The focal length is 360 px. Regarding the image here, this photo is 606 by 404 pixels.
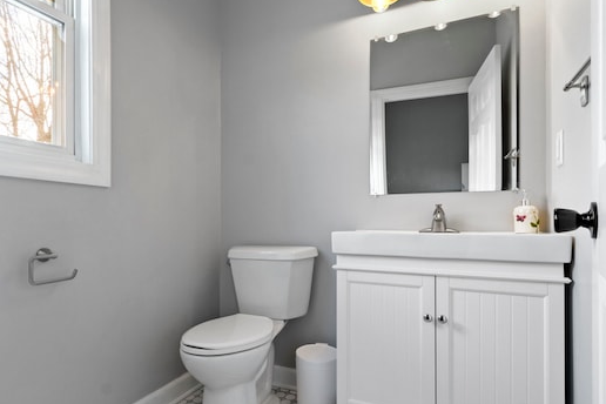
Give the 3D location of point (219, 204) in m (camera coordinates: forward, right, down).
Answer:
(2.12, -0.50, 0.02)

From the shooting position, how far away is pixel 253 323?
155 cm

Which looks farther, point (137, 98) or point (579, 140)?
point (137, 98)

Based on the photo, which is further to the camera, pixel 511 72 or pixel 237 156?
pixel 237 156

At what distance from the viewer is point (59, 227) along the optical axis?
1.24 meters

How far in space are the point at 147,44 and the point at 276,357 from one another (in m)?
1.71

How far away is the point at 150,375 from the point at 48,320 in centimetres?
59

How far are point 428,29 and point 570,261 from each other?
1.15 metres

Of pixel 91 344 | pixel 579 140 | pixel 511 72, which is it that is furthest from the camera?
pixel 511 72

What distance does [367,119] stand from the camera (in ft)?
6.01

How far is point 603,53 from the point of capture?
23.3 inches

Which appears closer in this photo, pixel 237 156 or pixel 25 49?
pixel 25 49

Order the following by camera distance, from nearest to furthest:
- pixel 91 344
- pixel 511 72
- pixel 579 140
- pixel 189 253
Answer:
pixel 579 140 < pixel 91 344 < pixel 511 72 < pixel 189 253

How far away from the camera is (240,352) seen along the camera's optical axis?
131cm

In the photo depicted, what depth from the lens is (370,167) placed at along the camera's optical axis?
5.94 feet

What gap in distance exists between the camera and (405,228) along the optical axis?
174 centimetres

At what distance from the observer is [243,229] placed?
6.80 feet

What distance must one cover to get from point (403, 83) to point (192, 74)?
1.09 metres

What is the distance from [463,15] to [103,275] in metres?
1.90

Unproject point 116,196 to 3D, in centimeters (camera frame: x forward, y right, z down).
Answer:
(148, -78, -2)

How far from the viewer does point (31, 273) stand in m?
1.12

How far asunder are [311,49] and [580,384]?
5.78ft

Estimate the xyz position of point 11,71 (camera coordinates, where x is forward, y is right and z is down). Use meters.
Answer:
(1.22, -1.01, -0.45)
